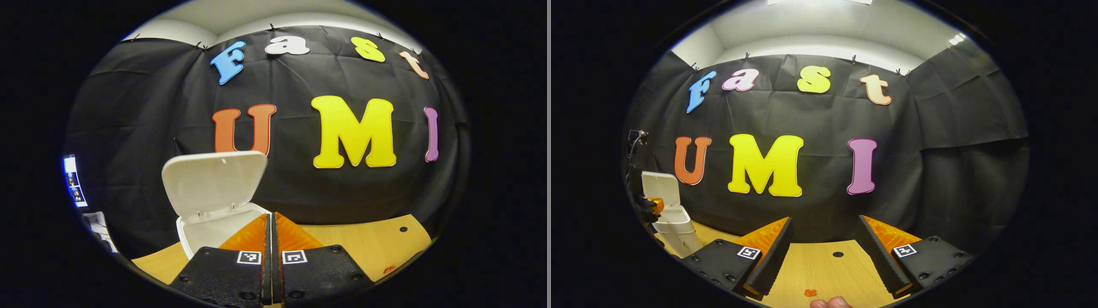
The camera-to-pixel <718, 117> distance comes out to 50.4 centimeters.
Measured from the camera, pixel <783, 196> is 57.0 centimeters away.
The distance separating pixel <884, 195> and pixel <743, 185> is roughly 71.5 centimeters.
